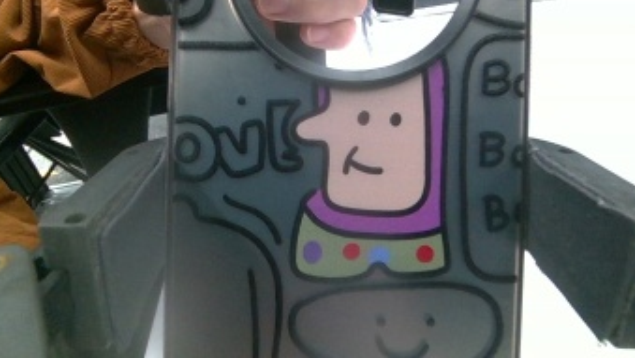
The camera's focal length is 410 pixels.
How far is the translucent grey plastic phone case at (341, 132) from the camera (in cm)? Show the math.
Actual size ≈ 6.9 cm
Endpoints: (171, 128), (523, 137)
Size in the image = sqrt((523 - 171)^2 + (137 - 128)^2) = 352 px
Distance from the camera = focal length * actual size / size in the image = 410 * 6.9 / 352 = 8.0 cm
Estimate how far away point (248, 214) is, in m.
0.08
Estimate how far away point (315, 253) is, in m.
0.08
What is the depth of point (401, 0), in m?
0.18
